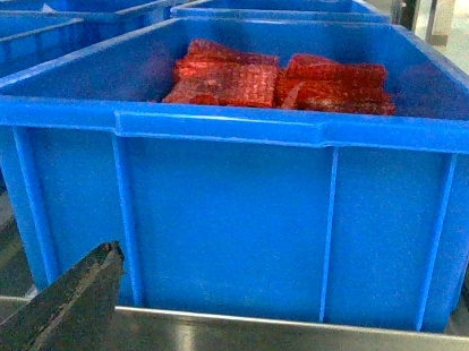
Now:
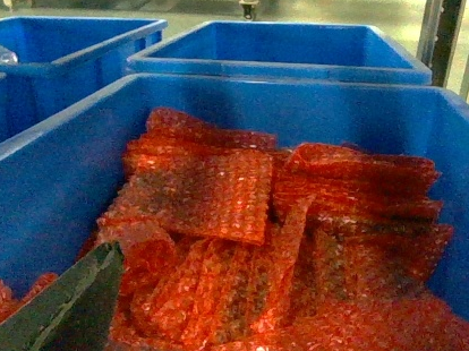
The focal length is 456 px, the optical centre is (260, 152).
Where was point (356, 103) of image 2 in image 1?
[335, 36]
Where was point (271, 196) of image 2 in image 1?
[275, 88]
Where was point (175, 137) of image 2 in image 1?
[208, 57]
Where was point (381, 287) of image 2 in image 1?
hidden
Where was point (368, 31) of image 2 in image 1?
[353, 2]
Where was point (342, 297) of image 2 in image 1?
hidden
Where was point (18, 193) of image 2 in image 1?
[124, 65]
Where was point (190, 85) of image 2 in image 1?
[218, 24]
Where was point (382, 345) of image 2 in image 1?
hidden
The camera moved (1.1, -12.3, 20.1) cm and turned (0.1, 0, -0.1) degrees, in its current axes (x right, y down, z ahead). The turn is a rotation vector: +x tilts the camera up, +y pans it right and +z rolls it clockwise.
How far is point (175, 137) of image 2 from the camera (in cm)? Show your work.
Match in image 1: (208, 57)
Lens distortion: small
With the camera's turn undone = (208, 57) rotated by (-0.1, 0, 0.1) degrees = (208, 58)
Parallax in y = 58 - 137 = -79 px
Pixels from centre = 58 - 152 = -94 px
Depth = (focal length · move down - pixels from centre · move ahead) / parallax = (456 · (-12.3) - (-94) · 20.1) / (-79) = (-5608.8 - (-1889.4)) / (-79) = -3719.4 / (-79) = 47.1 cm
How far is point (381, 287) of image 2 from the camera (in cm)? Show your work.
Match in image 1: hidden, so can't triangulate
Depth ≈ 33.9 cm
